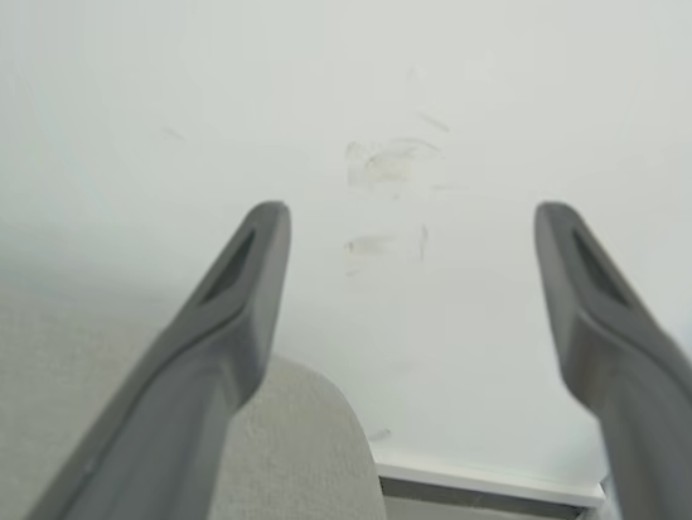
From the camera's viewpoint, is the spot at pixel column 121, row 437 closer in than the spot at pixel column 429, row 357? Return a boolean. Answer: True
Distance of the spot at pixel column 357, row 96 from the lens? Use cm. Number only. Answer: 51.7
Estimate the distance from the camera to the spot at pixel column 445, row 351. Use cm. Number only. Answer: 71.9
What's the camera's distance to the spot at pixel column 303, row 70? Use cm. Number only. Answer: 49.8
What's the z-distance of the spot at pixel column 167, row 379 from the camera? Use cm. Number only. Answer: 7.8
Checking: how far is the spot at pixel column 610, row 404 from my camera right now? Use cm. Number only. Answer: 7.8
